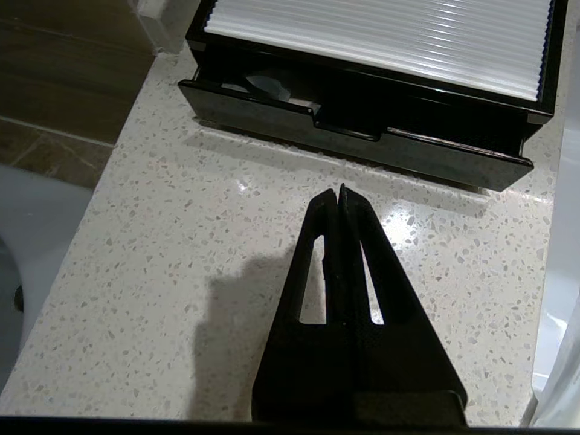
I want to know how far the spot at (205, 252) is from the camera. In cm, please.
26.8 cm.
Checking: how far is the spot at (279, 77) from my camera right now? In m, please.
0.248 m.
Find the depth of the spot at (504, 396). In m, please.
0.227 m.
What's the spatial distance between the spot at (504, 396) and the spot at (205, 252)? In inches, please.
8.1 in.
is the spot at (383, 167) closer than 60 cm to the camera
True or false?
True.
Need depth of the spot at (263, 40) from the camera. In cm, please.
23.3 cm.
